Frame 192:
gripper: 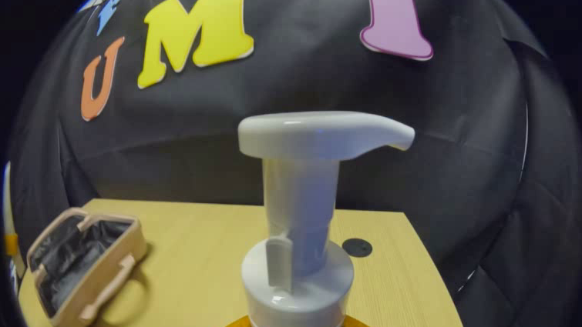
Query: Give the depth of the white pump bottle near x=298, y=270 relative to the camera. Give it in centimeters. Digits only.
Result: 7.8
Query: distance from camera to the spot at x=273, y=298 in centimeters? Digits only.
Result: 7.5
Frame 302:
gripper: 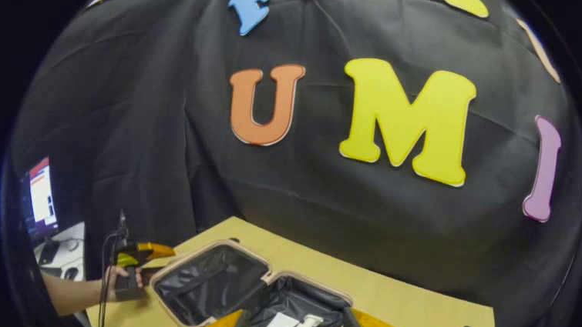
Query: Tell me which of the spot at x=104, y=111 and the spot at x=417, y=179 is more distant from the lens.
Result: spot at x=104, y=111
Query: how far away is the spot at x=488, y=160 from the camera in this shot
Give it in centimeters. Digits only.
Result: 51.0
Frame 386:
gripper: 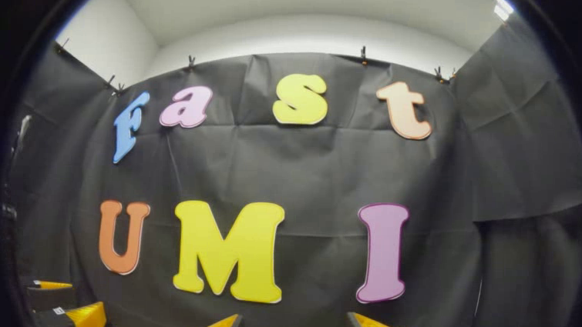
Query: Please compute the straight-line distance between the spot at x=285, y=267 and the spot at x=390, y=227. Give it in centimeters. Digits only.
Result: 33.4
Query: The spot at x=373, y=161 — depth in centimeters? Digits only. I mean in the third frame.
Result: 77.6
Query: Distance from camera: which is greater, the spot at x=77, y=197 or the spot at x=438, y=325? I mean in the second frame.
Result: spot at x=77, y=197
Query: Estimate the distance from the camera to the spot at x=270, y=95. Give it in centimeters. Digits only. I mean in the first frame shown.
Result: 55.3
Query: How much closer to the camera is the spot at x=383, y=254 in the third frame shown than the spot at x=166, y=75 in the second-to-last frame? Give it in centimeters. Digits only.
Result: 23.8
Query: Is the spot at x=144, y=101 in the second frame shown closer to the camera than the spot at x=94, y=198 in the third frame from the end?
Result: No
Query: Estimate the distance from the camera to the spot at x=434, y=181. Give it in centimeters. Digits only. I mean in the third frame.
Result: 74.3
